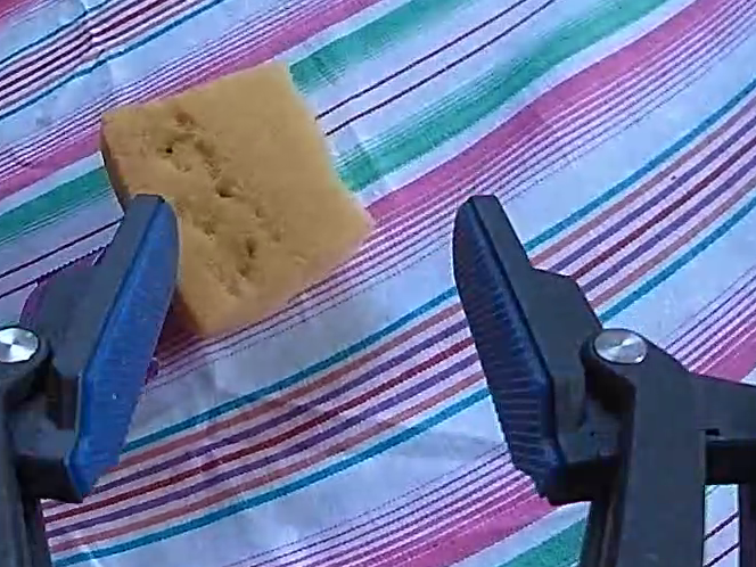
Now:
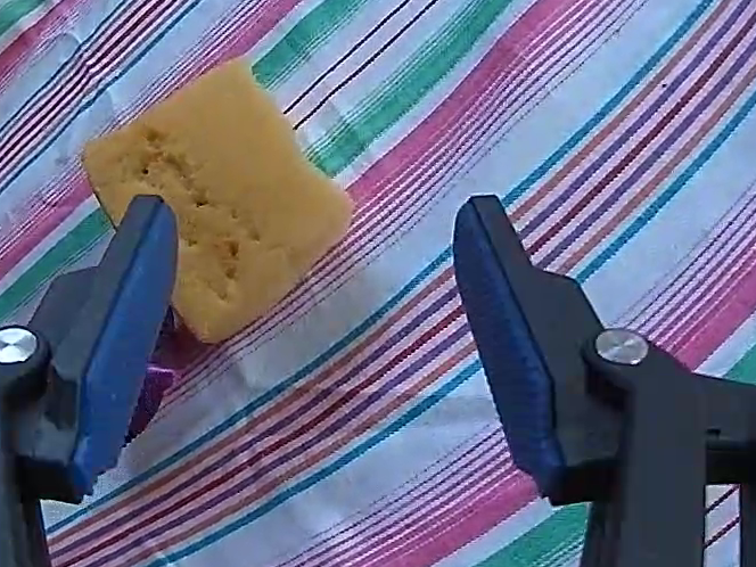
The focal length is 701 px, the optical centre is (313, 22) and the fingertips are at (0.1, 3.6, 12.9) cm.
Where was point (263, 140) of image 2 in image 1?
[295, 145]
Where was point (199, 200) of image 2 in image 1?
[223, 192]
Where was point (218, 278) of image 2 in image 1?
[230, 274]
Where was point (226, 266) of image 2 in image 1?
[241, 263]
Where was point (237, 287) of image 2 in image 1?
[249, 285]
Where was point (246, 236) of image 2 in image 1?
[266, 236]
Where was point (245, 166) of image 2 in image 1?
[274, 167]
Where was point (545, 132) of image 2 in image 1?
[560, 198]
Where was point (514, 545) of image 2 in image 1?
out of view
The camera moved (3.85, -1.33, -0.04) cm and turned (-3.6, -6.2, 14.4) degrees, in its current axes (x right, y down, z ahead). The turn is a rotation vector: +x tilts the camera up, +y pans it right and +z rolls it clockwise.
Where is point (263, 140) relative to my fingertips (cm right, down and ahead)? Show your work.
In image 1: (295, 145)
Lens distortion: small
With the camera's turn undone = (295, 145) rotated by (3.6, 6.2, -14.4) degrees = (396, 92)
Disparity in x = 396 - 263 = 133 px
Pixels from centre = 396 - 313 = 83 px
Depth = (focal length × move right - pixels from centre × move ahead) / disparity = (701 × 3.85 - 83 × (-0.04)) / 133 = (2698.85 - (-3.32)) / 133 = 2702.17 / 133 = 20.3 cm
Right of the camera = (x - centre x) × depth / focal length = (263 - 313) × 20.3 / 701 = -1.4 cm
Down from the camera = (y - centre y) × depth / focal length = (140 - 22) × 20.3 / 701 = 3.4 cm
From the fingertips = (right, down, depth) - fingertips = (-1.4, 3.4, 20.3) - (0.1, 3.6, 12.9) = (-1.5, -0.2, 7.4) cm
Between the fingers? no
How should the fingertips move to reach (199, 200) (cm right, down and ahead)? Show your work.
In image 1: (223, 192)
Lens distortion: small
With the camera's turn undone = (223, 192) rotated by (3.6, 6.2, -14.4) degrees = (338, 153)
Disparity in x = 338 - 199 = 139 px
Pixels from centre = 338 - 313 = 25 px
Depth = (focal length × move right - pixels from centre × move ahead) / disparity = (701 × 3.85 - 25 × (-0.04)) / 139 = (2698.85 - (-1)) / 139 = 2699.85 / 139 = 19.4 cm
Right of the camera ≈ -3.3 cm
Down from the camera ≈ 5.1 cm
From the fingertips = (right, down, depth) - fingertips = (-3.3, 5.1, 19.4) - (0.1, 3.6, 12.9) = (-3.4, 1.5, 6.5) cm
Between the fingers? no
